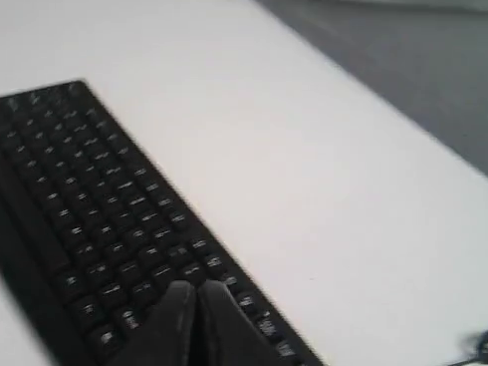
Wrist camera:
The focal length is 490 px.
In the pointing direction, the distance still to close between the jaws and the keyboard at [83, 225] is 23.3 centimetres.
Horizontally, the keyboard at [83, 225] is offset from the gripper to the left.
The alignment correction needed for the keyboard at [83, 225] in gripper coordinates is 7.7 centimetres left and 6.7 centimetres down.
